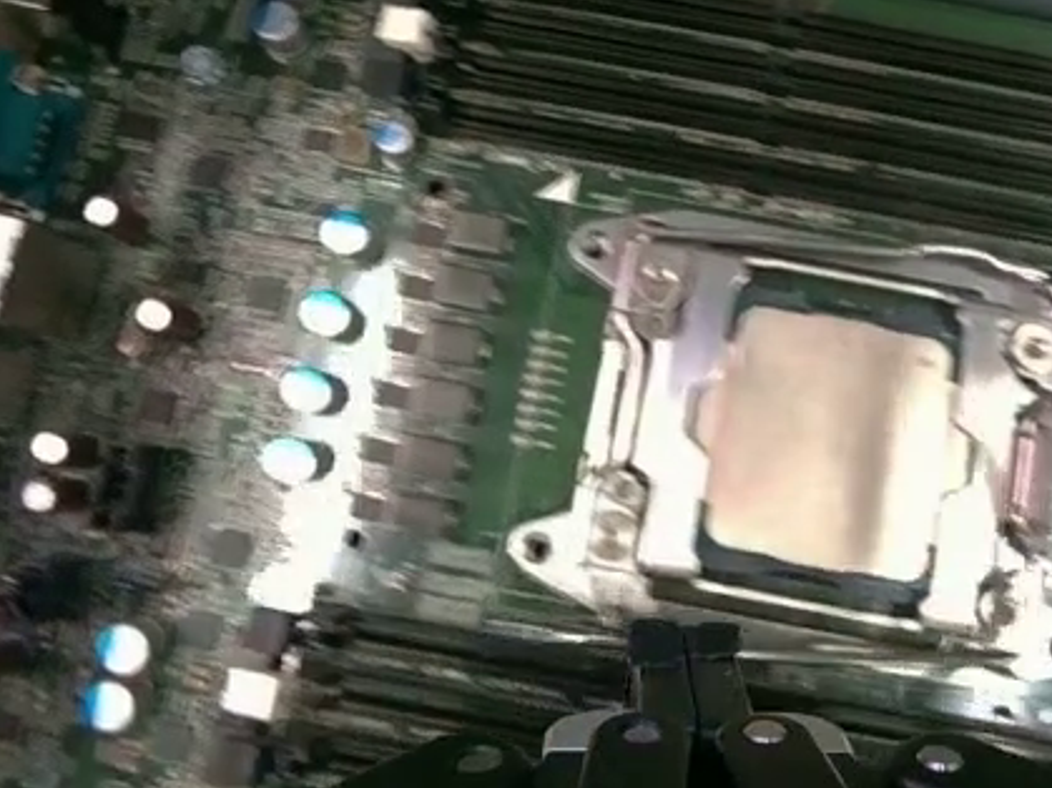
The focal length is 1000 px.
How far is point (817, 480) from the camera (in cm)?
17.3
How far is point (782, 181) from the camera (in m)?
0.188
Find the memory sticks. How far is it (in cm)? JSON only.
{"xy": [824, 74], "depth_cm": 19.2}
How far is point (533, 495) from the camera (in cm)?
17.9
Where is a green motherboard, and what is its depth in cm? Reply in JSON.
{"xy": [199, 121], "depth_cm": 19.1}
